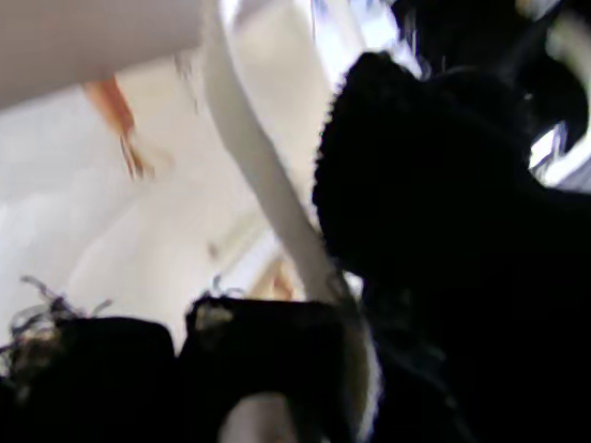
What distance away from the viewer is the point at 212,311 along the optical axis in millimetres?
80

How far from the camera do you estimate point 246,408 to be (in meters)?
0.069

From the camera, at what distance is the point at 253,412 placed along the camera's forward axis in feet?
0.226

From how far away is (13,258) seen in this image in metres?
0.516

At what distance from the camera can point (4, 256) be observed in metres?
0.511

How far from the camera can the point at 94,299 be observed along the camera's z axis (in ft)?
1.877

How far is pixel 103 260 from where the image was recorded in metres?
0.597

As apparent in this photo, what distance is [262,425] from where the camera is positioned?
0.223ft

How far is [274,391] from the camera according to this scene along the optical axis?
0.071 metres
